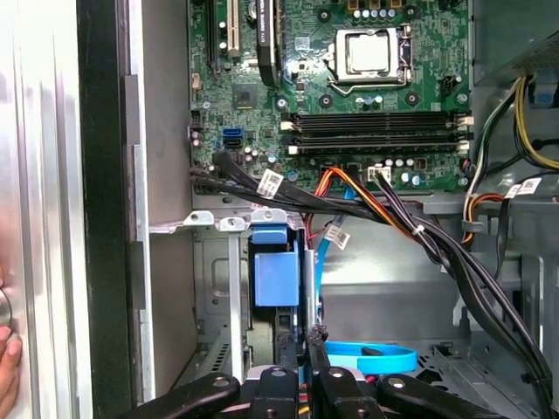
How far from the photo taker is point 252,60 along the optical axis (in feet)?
0.999

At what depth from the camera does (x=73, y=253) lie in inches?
13.21

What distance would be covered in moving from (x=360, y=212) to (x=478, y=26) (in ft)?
0.678

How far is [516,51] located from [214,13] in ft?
0.795

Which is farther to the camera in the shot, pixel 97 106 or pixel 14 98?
pixel 14 98

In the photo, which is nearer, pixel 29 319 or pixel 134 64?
pixel 134 64

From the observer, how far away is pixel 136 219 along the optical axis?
0.521 ft

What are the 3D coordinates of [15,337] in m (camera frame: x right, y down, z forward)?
(-0.261, 0.122, 0.337)

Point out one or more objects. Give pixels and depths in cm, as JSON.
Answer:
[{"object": "disk", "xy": [277, 271], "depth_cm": 16.9}]

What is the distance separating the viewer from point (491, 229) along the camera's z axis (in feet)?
0.860

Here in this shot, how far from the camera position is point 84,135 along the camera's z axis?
152mm

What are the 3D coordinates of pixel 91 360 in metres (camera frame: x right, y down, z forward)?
(-0.086, 0.067, 0.155)

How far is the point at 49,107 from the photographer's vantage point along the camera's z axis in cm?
33.2

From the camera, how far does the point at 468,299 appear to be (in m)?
0.210

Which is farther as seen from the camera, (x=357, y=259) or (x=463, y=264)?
(x=357, y=259)

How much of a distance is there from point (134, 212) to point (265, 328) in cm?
8.5

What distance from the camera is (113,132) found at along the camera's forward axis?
152 millimetres

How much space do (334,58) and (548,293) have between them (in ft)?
0.777
